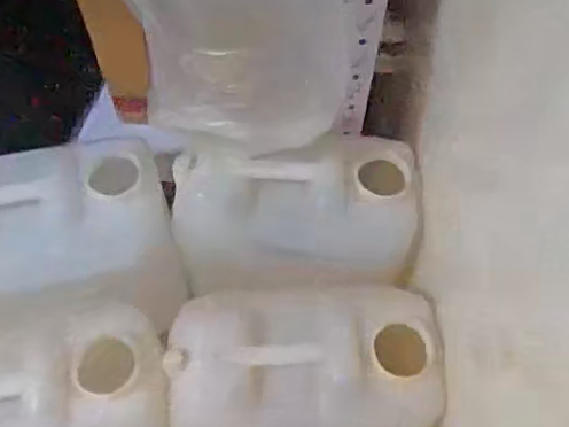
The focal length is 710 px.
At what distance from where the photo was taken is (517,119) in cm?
86.7

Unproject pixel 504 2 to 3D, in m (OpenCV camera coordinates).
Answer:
(0.264, -0.253, 0.828)

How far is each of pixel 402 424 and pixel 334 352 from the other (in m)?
0.124

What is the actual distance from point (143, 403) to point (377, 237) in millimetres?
402

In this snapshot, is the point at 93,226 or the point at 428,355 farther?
the point at 93,226

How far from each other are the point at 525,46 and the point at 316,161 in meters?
0.333

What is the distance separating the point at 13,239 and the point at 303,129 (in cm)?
44.4

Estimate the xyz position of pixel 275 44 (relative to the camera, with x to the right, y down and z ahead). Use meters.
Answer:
(-0.011, -0.212, 0.878)

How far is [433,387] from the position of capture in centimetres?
90.3

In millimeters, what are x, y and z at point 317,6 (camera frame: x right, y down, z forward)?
(38, -243, 819)

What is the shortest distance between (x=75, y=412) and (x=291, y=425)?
0.276 metres

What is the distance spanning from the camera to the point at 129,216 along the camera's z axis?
3.629ft

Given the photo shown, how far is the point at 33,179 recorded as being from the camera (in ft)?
3.395

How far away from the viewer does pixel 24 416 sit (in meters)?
0.928

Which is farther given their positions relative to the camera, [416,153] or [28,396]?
[416,153]

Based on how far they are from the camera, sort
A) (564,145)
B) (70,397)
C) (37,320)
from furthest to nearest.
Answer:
(37,320), (70,397), (564,145)

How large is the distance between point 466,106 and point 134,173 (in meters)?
0.461

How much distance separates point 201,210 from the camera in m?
1.025

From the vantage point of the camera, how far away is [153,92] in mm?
922

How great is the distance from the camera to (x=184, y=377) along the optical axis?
91.3cm

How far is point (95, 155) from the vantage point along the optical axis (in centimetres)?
105.1

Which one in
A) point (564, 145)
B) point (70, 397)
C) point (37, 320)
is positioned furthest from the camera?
point (37, 320)
